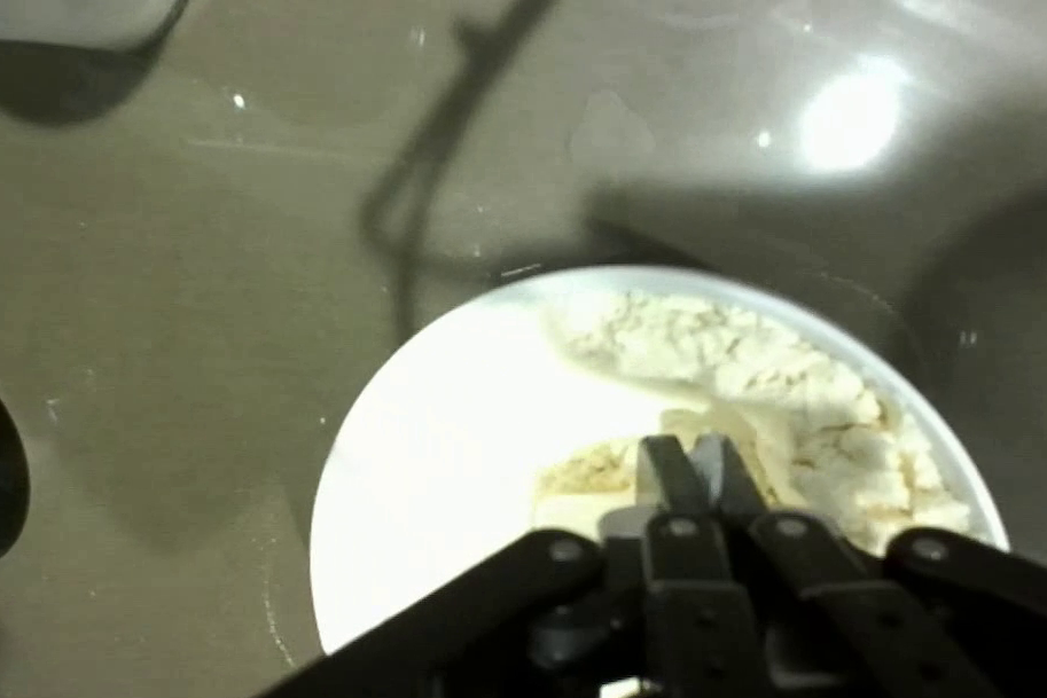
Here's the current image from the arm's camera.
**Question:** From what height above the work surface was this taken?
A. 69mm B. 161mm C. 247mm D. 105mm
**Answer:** C

